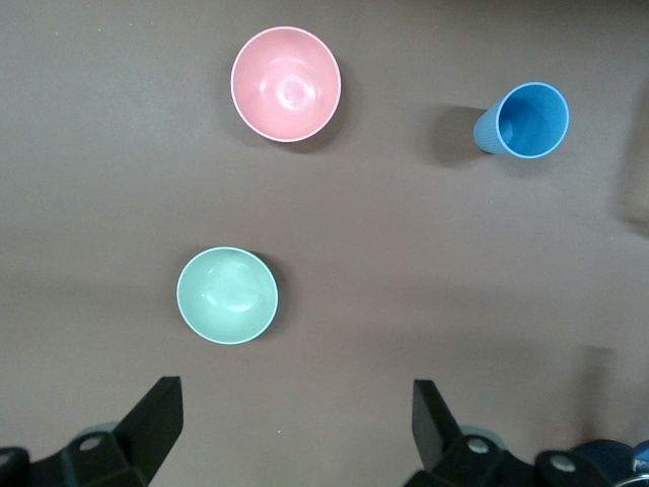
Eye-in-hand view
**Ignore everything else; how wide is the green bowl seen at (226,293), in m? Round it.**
0.14

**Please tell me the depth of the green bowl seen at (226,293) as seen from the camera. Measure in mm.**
574

